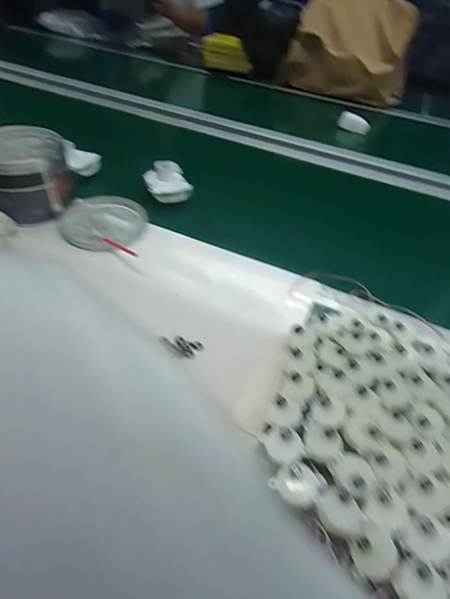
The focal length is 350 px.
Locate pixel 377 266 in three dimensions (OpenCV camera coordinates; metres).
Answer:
(0.403, -0.087, 0.911)

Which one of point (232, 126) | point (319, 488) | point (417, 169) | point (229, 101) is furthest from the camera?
point (229, 101)

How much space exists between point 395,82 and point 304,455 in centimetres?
121.4

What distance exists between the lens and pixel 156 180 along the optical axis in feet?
1.955

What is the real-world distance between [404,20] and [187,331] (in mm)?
1241

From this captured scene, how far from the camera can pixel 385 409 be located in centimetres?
33.6

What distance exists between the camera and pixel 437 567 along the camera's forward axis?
0.835ft

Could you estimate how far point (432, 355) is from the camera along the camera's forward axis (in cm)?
38.5

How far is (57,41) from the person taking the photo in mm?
1322

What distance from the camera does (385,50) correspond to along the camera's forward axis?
3.341 feet

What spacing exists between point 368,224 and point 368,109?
1.745 feet

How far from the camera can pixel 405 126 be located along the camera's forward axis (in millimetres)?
1121

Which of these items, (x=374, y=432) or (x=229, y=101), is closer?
(x=374, y=432)

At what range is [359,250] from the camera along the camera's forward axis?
35.46 inches

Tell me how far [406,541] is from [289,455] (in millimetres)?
103

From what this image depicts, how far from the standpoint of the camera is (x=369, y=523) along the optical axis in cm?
27.2

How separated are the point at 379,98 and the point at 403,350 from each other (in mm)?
1048

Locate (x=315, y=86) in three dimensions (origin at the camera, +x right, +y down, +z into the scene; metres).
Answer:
(0.293, -0.692, 1.118)

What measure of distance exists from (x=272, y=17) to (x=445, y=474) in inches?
53.88

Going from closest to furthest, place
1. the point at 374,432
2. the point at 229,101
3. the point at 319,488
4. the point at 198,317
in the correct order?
the point at 319,488 < the point at 374,432 < the point at 198,317 < the point at 229,101

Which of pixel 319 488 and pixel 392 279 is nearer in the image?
pixel 319 488

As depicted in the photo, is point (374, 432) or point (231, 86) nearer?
point (374, 432)

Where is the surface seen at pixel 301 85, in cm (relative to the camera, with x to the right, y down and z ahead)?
(24.9, -69.9, 112.8)
